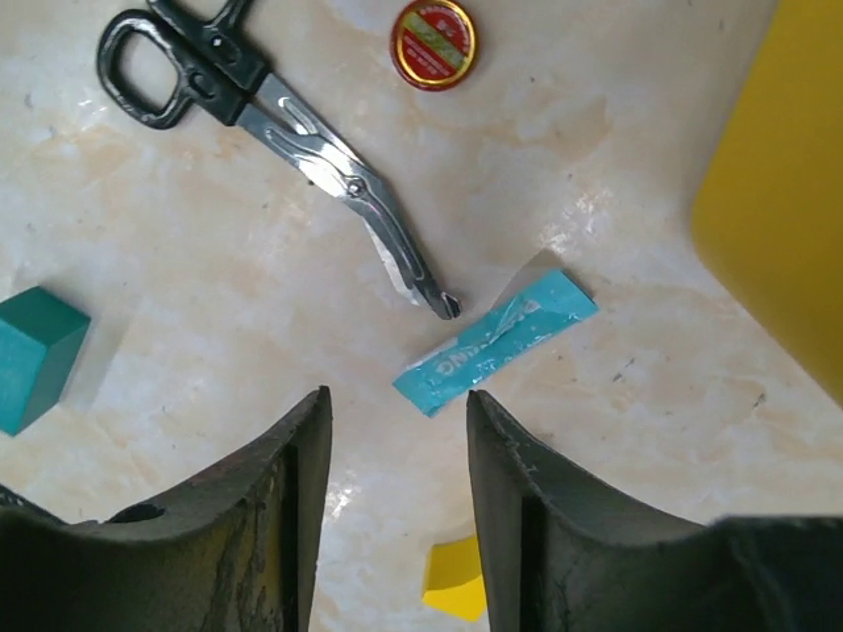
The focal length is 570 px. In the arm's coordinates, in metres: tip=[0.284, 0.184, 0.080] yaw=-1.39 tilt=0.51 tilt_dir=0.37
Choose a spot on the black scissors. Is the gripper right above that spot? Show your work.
Black scissors: pixel (229, 84)
Spot straight below the gripper: (419, 313)
Offset right in the image ≈ -0.060 m
Offset up in the image ≈ 0.077 m
Image right, in the arm's axes = (cos(yaw), sin(yaw)) = (cos(-1.39), sin(-1.39)) = (0.180, -0.984)
Image up, in the arm's axes = (-sin(yaw), cos(yaw)) = (0.984, 0.180)
Move = offset right × image right + offset up × image up = -0.060 × (0.180, -0.984) + 0.077 × (0.984, 0.180) = (0.065, 0.073) m
Target = tip + move = (0.284, 0.184) + (0.065, 0.073) = (0.349, 0.257) m
Distance to move = √(0.065² + 0.073²) = 0.098 m
Lined up (within 0.02 m)? 0.098 ≥ 0.02, so no
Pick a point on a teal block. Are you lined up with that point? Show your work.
Teal block: pixel (34, 328)
Spot straight below the gripper: (419, 313)
Offset right in the image ≈ -0.139 m
Offset up in the image ≈ -0.005 m
Image right, in the arm's axes = (cos(yaw), sin(yaw)) = (cos(-1.39), sin(-1.39)) = (0.180, -0.984)
Image up, in the arm's axes = (-sin(yaw), cos(yaw)) = (0.984, 0.180)
Move = offset right × image right + offset up × image up = -0.139 × (0.180, -0.984) + (-0.005) × (0.984, 0.180) = (-0.030, 0.136) m
Target = tip + move = (0.284, 0.184) + (-0.030, 0.136) = (0.254, 0.320) m
Distance to move = √((-0.030)² + 0.136²) = 0.139 m
Lined up (within 0.02 m)? 0.139 ≥ 0.02, so no
